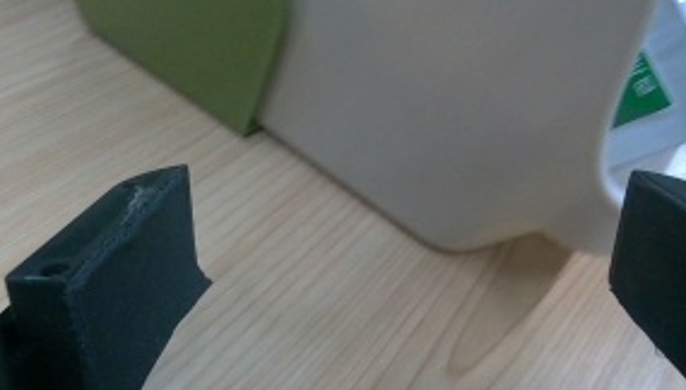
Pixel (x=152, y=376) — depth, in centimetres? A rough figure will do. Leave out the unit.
14
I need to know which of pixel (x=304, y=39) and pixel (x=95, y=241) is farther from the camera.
pixel (x=304, y=39)
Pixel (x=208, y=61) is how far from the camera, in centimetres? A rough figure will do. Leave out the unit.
19
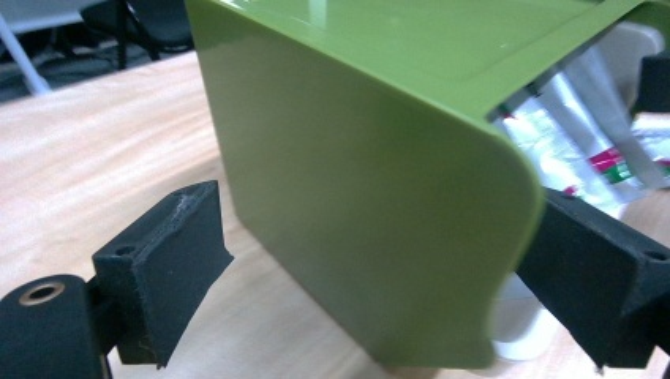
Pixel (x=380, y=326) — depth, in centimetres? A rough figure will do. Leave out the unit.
13
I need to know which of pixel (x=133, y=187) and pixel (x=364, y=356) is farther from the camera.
pixel (x=133, y=187)
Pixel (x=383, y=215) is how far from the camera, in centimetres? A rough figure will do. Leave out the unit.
10
